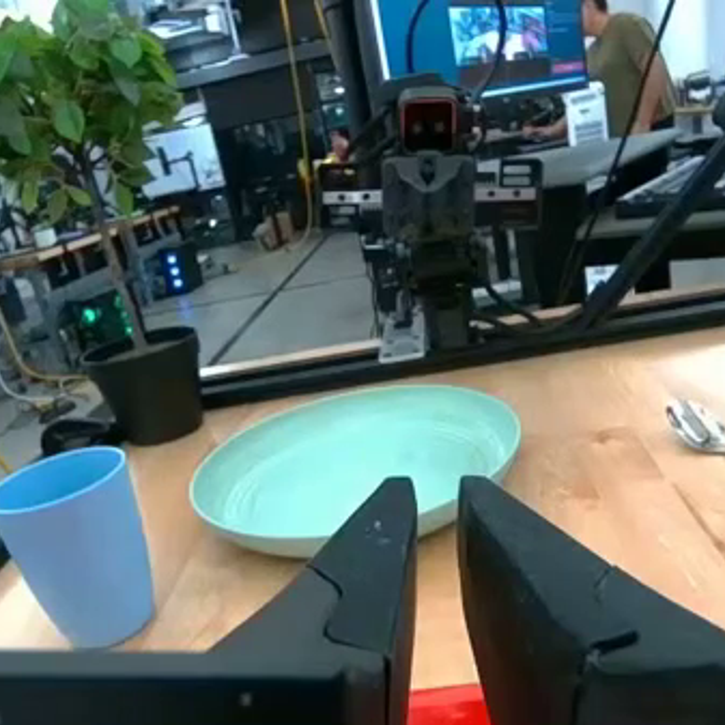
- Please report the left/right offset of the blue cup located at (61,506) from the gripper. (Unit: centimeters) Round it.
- left: 17 cm
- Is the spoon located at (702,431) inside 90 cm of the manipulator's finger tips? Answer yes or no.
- yes
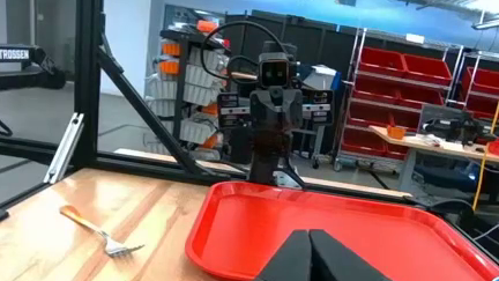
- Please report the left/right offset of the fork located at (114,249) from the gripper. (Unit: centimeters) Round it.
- left: 20 cm
